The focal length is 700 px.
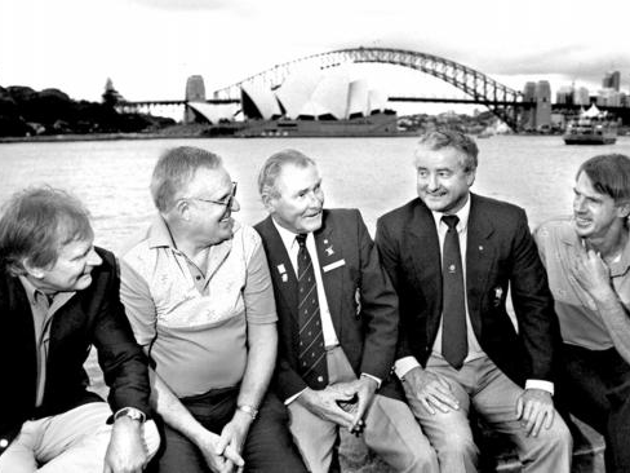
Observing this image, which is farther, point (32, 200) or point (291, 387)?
point (291, 387)

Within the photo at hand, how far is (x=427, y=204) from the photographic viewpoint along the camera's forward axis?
275 centimetres

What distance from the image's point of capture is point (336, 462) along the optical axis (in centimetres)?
257

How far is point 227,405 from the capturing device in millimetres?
2408

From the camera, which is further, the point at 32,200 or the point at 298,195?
the point at 298,195

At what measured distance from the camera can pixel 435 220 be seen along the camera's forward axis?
2.75m

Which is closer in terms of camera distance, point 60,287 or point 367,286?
point 60,287

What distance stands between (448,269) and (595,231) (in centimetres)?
57

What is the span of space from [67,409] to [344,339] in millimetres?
1018

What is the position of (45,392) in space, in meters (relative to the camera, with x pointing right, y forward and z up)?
(-0.85, 2.17, -0.49)

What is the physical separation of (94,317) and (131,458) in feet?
1.49

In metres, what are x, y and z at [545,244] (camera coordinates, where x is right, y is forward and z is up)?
(0.93, 2.86, -0.03)

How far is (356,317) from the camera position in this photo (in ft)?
8.72

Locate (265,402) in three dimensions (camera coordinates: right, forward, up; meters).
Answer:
(-0.18, 2.47, -0.59)

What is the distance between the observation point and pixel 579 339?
2819 mm

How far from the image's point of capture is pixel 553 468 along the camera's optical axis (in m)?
2.38

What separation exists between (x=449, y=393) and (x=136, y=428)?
1108 mm

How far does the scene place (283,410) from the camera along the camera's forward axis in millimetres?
2468

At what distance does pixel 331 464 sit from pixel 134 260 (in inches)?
40.2

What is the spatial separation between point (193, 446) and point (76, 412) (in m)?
0.39

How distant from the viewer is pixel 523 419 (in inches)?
98.3
